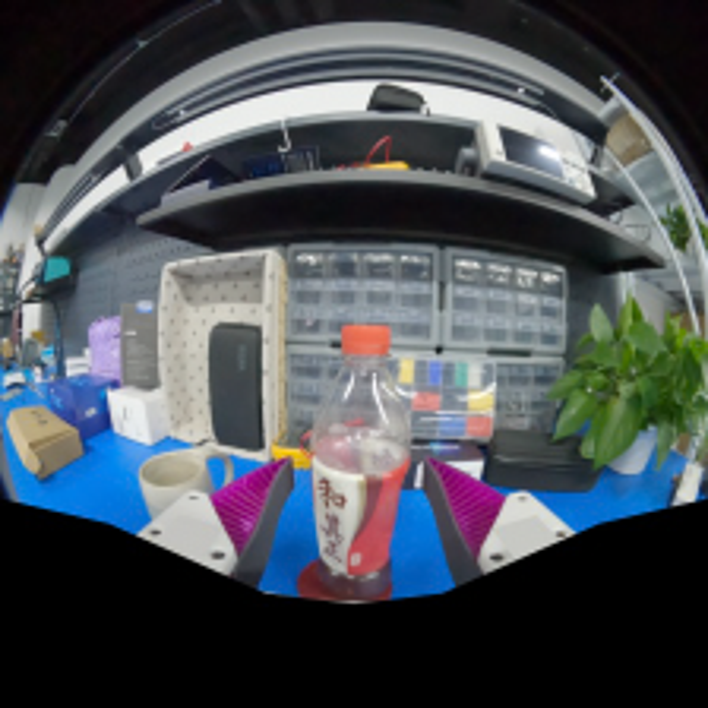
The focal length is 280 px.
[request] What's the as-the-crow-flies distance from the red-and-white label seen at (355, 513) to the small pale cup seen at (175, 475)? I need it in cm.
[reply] 21.0 cm
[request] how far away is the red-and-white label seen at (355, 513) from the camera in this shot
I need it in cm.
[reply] 13.8 cm
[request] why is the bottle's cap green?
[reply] The bottle's cap isn't green, it's orange-red.
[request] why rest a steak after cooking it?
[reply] Resting lets the juices settle so less runs out when you cut it.
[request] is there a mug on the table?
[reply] Yes, there's a pale mug on the left side of the table.
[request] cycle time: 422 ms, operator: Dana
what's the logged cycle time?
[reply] The logged cycle time is 422 ms.
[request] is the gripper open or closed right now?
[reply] Open
